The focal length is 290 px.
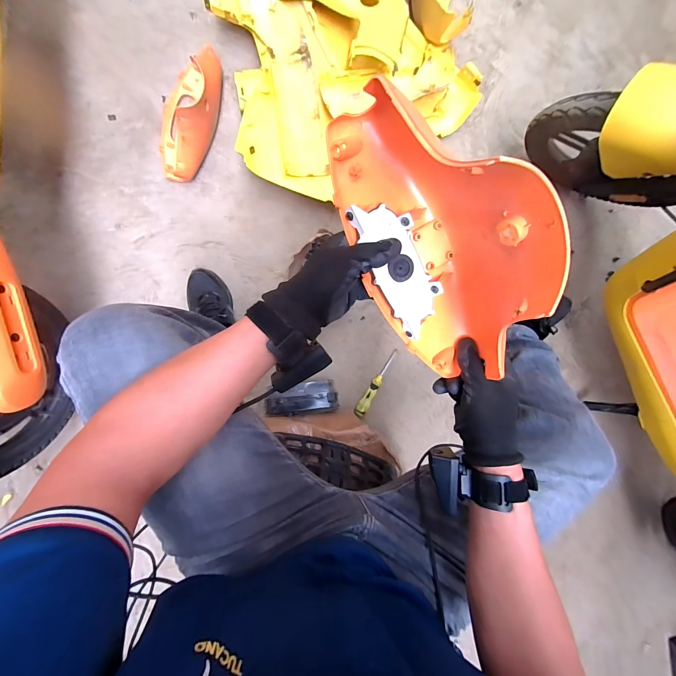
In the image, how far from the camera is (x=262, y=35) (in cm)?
64.8

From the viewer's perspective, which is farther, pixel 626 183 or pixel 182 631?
pixel 626 183

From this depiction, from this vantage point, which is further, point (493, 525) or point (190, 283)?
point (190, 283)

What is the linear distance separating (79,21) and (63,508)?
3.387ft

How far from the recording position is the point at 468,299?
13.30 inches

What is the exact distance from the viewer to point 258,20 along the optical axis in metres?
0.643

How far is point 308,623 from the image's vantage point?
0.220 meters

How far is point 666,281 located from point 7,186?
1430 mm

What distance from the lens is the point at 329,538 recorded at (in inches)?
13.85

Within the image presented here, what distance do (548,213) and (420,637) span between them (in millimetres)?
352

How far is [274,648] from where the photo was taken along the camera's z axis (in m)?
0.189

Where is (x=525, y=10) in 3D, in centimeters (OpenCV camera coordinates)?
(54.5, -95.2, 84.7)

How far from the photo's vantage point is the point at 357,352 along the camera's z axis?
813 millimetres

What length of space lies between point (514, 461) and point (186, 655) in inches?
12.51

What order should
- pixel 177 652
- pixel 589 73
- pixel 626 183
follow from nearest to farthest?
pixel 177 652
pixel 626 183
pixel 589 73

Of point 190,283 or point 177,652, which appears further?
point 190,283

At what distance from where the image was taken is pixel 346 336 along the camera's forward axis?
808 mm

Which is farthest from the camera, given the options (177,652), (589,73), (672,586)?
(672,586)

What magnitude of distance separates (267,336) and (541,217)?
0.779 feet

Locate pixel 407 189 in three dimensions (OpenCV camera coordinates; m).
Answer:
(0.073, -0.157, 0.307)

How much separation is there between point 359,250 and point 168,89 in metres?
0.810

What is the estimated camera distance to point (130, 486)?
220mm

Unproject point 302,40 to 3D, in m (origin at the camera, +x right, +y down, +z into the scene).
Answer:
(-0.079, -0.662, 0.647)
